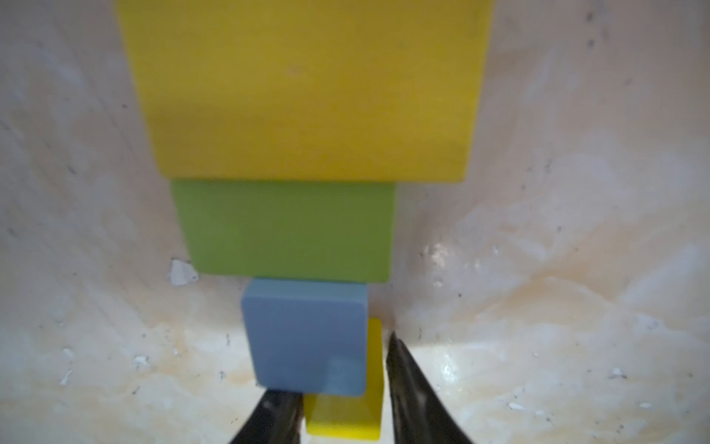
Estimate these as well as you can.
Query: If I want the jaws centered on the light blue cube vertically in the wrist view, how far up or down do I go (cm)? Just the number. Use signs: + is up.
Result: 3.9
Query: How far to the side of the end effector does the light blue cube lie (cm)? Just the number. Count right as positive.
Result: -1.1
